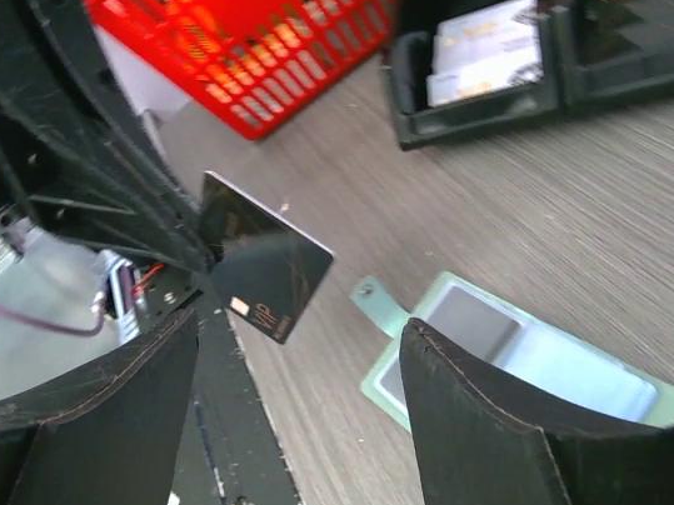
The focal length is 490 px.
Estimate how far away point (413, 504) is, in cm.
29.2
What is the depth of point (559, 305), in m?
0.30
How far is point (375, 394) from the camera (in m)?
0.34
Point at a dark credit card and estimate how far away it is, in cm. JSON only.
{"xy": [269, 273], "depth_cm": 18.3}
